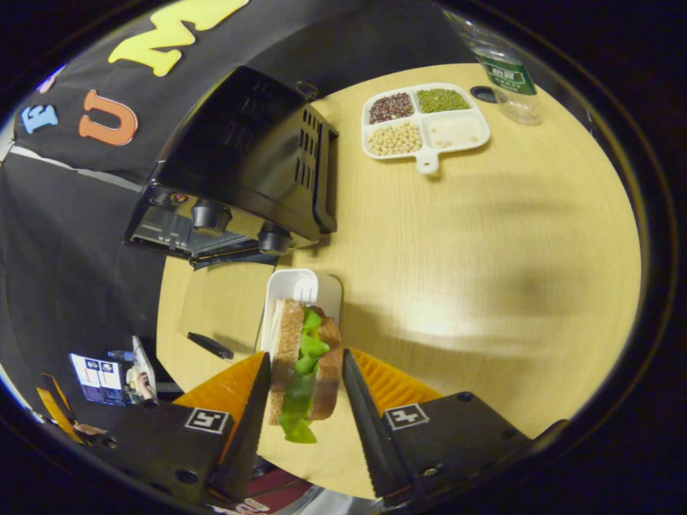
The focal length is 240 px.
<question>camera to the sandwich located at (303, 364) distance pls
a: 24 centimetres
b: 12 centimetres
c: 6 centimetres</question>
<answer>b</answer>
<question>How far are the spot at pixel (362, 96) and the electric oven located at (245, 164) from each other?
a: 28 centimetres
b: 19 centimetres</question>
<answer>a</answer>
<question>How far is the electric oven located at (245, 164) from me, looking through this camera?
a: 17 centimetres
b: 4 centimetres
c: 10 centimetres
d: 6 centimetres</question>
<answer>a</answer>
